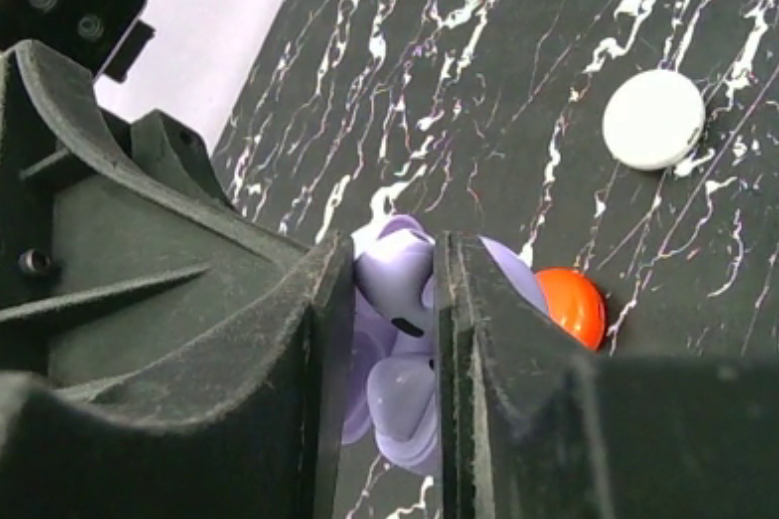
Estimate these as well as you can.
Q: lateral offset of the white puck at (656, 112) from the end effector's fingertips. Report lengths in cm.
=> right: 11.4
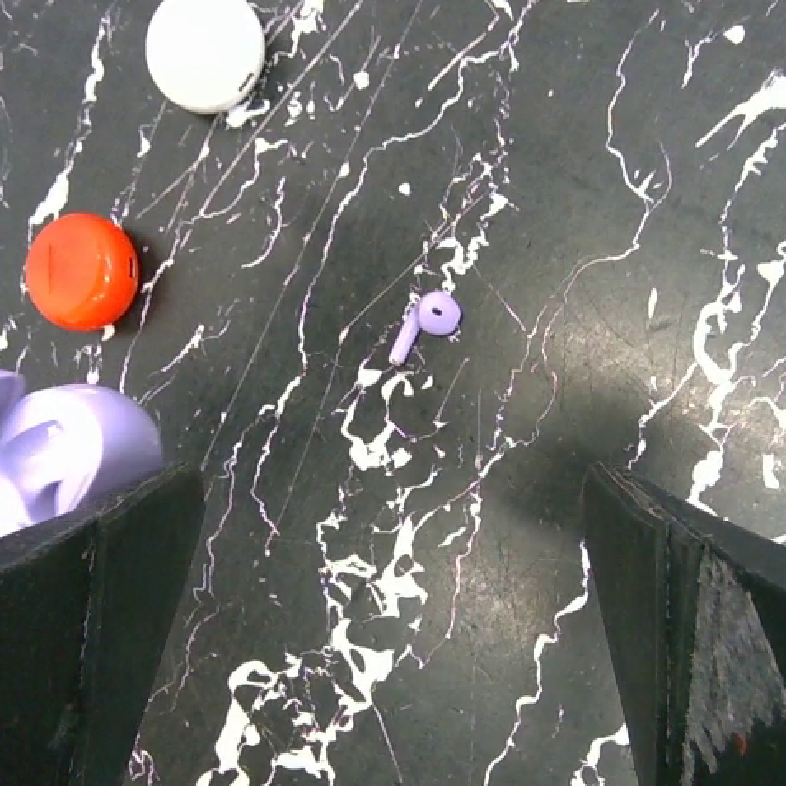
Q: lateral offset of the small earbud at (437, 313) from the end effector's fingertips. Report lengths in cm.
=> right: 1.4
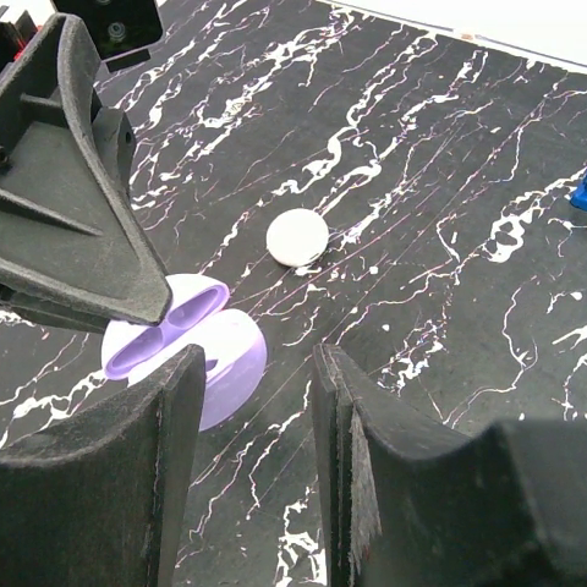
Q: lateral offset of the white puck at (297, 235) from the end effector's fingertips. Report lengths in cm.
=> right: 2.3
